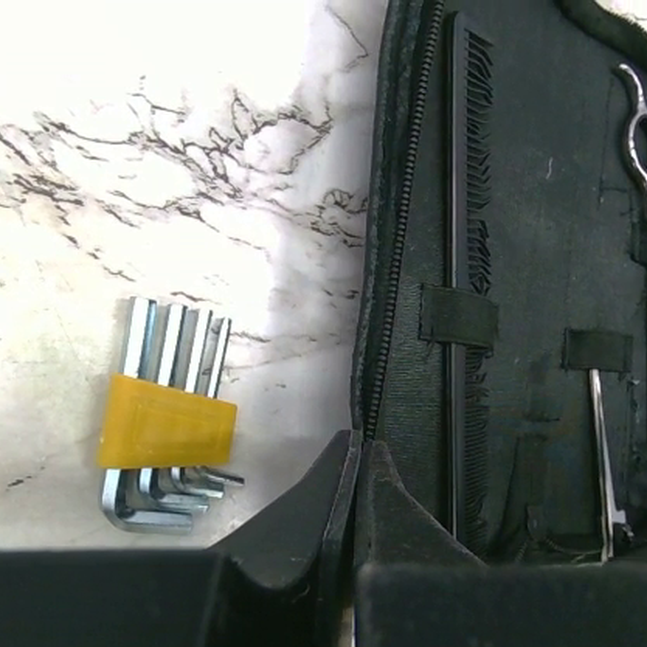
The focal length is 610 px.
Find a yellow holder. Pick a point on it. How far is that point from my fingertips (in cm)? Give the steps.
Where the fingertips would meet: pixel (356, 456), depth ≈ 14.9 cm
Yellow holder: pixel (155, 425), depth ≈ 15.2 cm
Forward = object depth - fingertip depth = 15.2 - 14.9 = 0.3 cm
Right of the fingertips ≈ -5.0 cm
Down from the fingertips ≈ -0.7 cm
Total distance = √(forward² + right² + down²) = √(0.3² + (-5.0)² + (-0.7)²) = 5.1 cm
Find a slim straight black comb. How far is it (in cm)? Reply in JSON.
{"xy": [469, 86], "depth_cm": 19.2}
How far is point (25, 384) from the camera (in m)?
0.143
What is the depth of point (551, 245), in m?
0.219
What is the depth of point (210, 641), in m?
0.037
